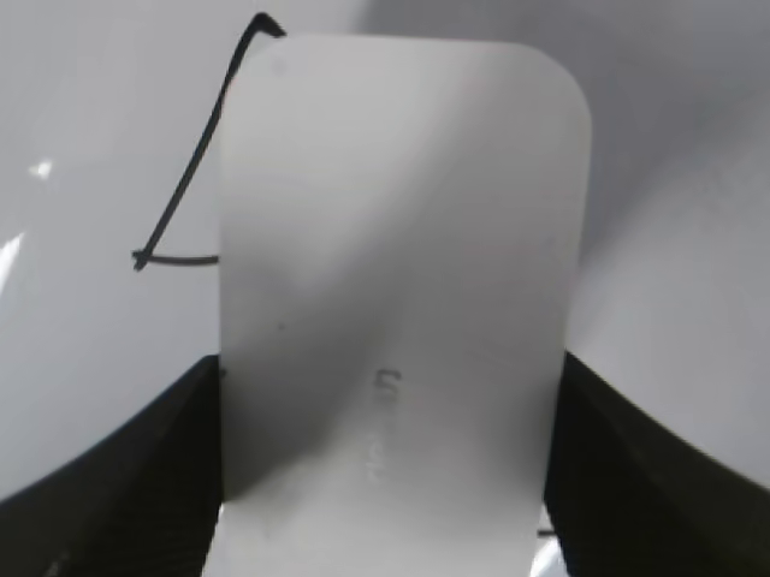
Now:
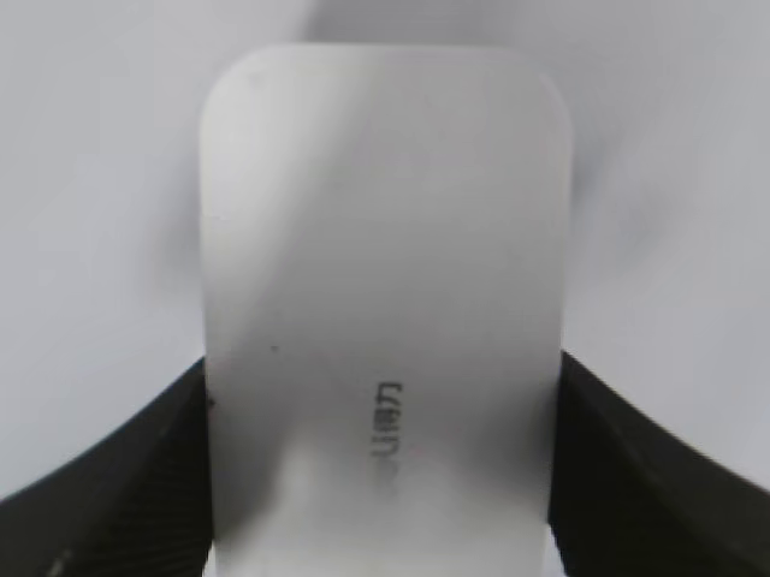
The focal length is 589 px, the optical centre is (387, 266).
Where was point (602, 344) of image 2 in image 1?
[744, 202]
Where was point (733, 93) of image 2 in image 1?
out of view
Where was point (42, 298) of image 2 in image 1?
[153, 121]
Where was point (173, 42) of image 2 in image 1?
out of view
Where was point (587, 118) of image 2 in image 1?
out of view
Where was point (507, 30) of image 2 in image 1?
out of view
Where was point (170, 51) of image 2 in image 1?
out of view
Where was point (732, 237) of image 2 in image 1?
out of view
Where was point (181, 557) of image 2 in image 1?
on the gripper
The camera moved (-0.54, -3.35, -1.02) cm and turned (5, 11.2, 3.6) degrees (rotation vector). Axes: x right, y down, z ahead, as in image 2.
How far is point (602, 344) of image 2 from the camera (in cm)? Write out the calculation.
Same point in image 1: (744, 202)
Lens distortion: small
Without the rotation = (744, 202) rotated by (-5, -11.2, -3.6) degrees = (597, 240)
Parallax in y = 240 − 344 = -104 px
Pixels from centre = 240 − 266 = -26 px
Depth = (focal length × move down − pixels from centre × move ahead) ÷ parallax = (589 × (-3.35) − (-26) × (-1.02)) ÷ (-104) = (-1973.15 − 26.52) ÷ (-104) = -1999.67 ÷ (-104) = 19.2 cm
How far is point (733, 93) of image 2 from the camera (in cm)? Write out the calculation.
Same point in image 1: out of view, so can't triangulate
Depth by eye ≈ 18.4 cm
